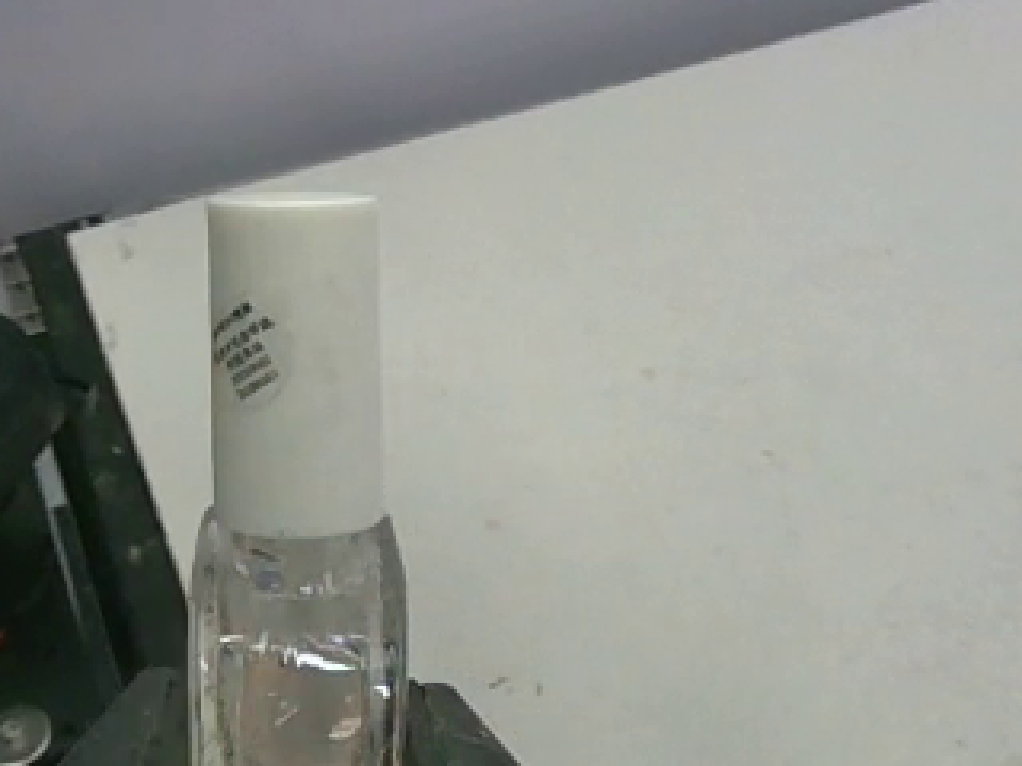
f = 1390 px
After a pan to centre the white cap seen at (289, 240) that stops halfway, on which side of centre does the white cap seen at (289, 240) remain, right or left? Left.
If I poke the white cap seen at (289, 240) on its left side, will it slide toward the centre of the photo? Yes.
